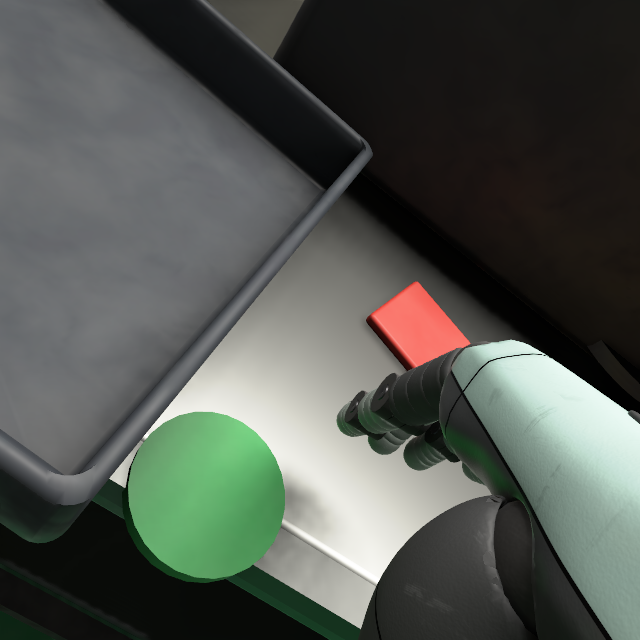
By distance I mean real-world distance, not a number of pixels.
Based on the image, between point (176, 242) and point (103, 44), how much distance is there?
0.527 ft

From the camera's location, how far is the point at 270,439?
0.26m

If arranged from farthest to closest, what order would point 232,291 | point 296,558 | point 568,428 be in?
point 232,291 → point 296,558 → point 568,428

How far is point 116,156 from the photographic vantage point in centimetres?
29.6

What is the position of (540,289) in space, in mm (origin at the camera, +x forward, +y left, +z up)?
(456, -191, 26)

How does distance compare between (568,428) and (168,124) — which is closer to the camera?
(568,428)

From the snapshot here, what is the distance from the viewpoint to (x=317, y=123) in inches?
14.33

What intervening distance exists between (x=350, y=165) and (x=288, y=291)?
9.1 cm

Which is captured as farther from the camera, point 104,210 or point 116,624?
point 116,624

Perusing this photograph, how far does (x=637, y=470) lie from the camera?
79 millimetres

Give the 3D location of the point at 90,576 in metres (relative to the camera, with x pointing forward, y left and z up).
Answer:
(0.658, 0.287, -0.320)

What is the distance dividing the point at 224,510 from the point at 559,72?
13.32 inches

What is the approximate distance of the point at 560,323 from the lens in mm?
473

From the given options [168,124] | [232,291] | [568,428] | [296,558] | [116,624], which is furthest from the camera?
[116,624]

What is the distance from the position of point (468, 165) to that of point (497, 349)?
0.31 metres

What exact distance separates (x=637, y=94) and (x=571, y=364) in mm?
226

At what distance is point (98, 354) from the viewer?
229mm

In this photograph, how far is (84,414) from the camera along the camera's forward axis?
21.2 cm

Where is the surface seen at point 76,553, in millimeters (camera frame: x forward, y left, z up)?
(663, 306, -294)

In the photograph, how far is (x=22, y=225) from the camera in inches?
9.53

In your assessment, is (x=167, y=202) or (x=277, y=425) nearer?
(x=277, y=425)

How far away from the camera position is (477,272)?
466 mm

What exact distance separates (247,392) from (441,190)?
9.84 inches
